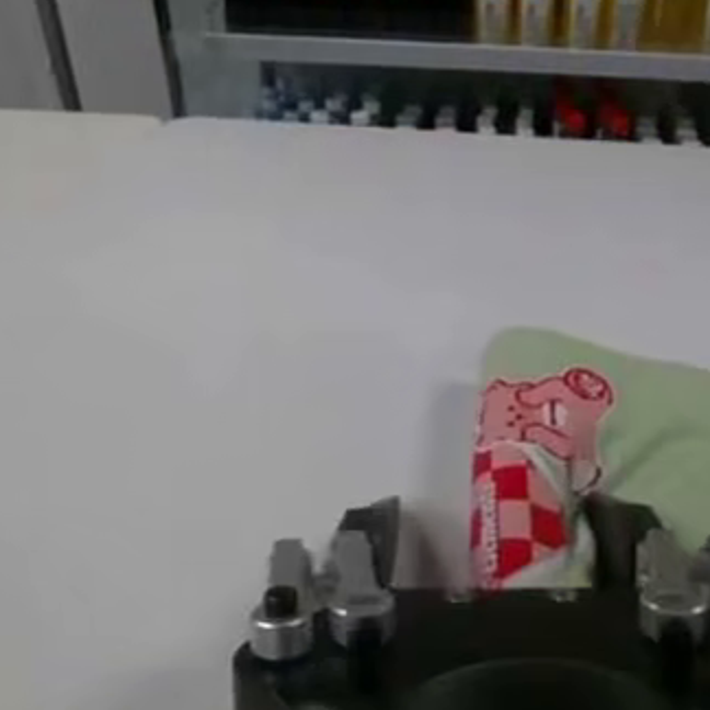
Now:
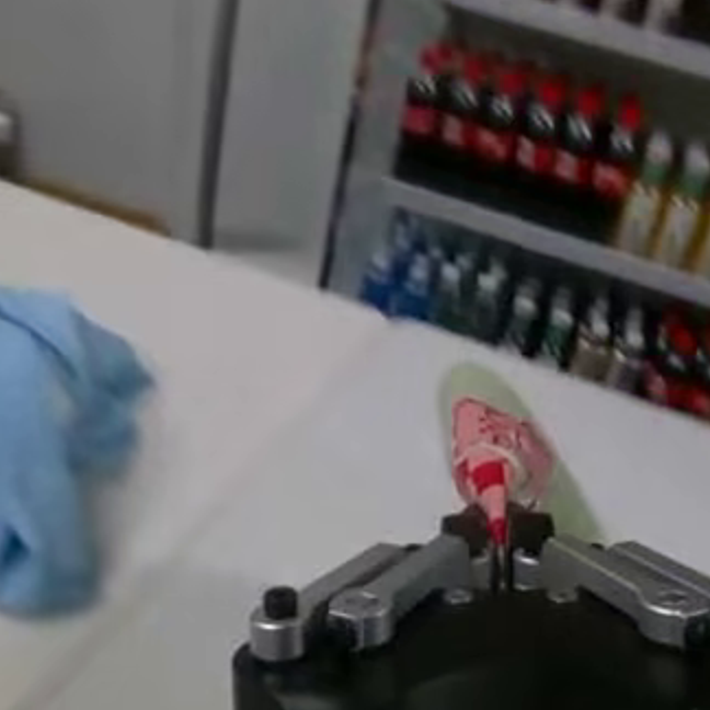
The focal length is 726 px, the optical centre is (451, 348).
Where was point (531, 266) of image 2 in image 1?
[407, 92]
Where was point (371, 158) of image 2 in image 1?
[198, 21]
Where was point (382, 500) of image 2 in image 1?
[122, 266]
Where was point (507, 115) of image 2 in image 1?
out of view
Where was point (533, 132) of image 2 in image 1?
out of view
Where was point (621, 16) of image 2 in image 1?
out of view
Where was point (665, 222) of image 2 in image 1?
out of view
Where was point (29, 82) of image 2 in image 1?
out of view
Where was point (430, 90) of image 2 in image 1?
out of view
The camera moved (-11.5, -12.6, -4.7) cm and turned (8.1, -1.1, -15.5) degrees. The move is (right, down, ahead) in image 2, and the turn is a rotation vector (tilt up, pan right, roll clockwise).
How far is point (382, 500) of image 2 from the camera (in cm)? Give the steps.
Match in image 1: (122, 266)
Lens distortion: small
Corrected for the turn = (122, 266) rotated by (-8.1, 1.1, 15.5) degrees = (162, 287)
Parallax in x = 162 - 382 = -220 px
Pixels from centre = 162 - 451 = -289 px
Depth = (focal length * move right - pixels from centre * move ahead) / parallax = (726 * (-11.5) - (-289) * (-4.7)) / (-220) = (-8349 - 1358.3) / (-220) = -9707.3 / (-220) = 44.1 cm
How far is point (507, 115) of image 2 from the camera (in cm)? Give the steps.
Match in image 1: out of view, so can't triangulate
Depth ≈ 126.6 cm
